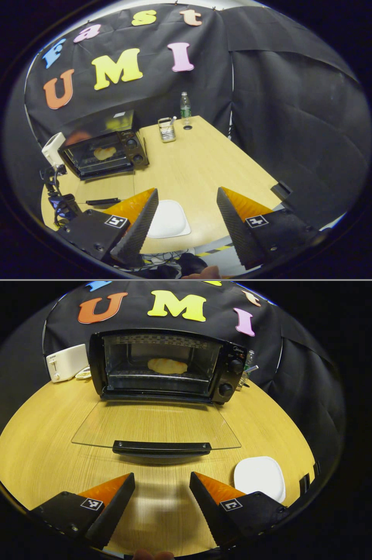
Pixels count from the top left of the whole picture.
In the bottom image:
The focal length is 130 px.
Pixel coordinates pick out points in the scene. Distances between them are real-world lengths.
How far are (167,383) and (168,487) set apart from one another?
0.230 metres

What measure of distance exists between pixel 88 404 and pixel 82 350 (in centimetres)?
40.7

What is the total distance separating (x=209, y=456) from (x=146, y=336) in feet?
0.858

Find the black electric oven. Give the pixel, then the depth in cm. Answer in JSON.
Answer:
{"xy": [166, 364], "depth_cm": 24.8}

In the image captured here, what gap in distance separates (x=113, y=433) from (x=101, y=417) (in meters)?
0.056

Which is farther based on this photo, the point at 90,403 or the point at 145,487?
the point at 90,403

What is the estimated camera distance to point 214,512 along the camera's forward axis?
6.7 centimetres

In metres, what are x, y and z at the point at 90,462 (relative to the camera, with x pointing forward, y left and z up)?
(0.128, 0.134, -0.069)

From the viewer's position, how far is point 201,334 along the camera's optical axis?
0.584 feet

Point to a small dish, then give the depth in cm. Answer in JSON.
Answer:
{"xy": [84, 373], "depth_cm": 31.3}

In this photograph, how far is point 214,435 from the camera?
22.4 cm

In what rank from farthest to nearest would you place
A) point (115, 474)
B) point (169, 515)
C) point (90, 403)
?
point (90, 403) → point (115, 474) → point (169, 515)

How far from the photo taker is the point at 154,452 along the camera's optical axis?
0.491 feet

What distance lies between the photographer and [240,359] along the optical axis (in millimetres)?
214

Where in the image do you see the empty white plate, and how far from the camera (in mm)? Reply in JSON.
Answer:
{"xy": [260, 477], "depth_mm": 163}

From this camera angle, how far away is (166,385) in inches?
10.37

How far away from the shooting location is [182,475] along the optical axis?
0.152 m

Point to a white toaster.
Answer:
(66,362)

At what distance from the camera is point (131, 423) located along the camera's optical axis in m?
0.209

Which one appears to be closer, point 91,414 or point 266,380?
point 91,414

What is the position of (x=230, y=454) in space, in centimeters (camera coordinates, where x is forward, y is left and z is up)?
(19.6, -7.8, -6.4)
